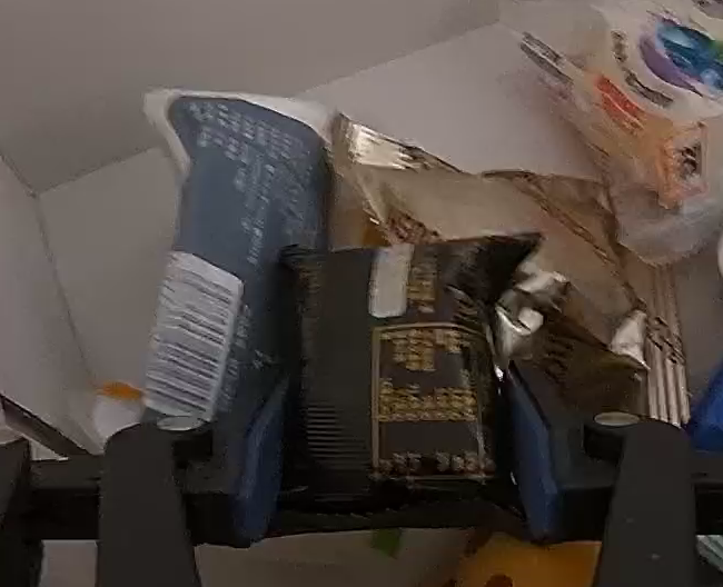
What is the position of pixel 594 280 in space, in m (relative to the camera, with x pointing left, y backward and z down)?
(-0.053, -0.184, -0.002)

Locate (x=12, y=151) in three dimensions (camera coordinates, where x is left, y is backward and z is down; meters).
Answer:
(0.103, -0.229, -0.039)

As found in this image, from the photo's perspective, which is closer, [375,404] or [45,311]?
[375,404]

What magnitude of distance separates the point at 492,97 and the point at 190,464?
0.190 metres

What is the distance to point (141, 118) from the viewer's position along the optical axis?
0.798 ft

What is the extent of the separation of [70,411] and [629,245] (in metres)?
0.142

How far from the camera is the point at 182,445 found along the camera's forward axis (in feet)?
0.342

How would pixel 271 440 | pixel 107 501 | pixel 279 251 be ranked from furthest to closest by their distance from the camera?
pixel 279 251
pixel 271 440
pixel 107 501

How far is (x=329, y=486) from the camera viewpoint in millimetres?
137

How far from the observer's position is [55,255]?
0.803ft

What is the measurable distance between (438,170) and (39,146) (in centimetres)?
12.0

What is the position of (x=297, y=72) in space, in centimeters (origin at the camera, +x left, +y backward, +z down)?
(2.0, -25.4, -6.9)

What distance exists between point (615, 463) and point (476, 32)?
0.671 feet

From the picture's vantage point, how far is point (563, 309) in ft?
0.582

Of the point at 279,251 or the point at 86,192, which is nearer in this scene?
the point at 279,251

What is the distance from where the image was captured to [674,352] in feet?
0.611

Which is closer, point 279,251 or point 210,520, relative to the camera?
point 210,520

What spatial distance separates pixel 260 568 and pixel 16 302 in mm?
88

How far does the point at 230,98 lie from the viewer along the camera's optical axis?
19.2cm

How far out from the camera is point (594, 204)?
213mm

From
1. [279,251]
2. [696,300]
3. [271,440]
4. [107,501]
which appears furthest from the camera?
[696,300]

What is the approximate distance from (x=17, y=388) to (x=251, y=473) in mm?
72

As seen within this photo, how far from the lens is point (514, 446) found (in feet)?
0.417
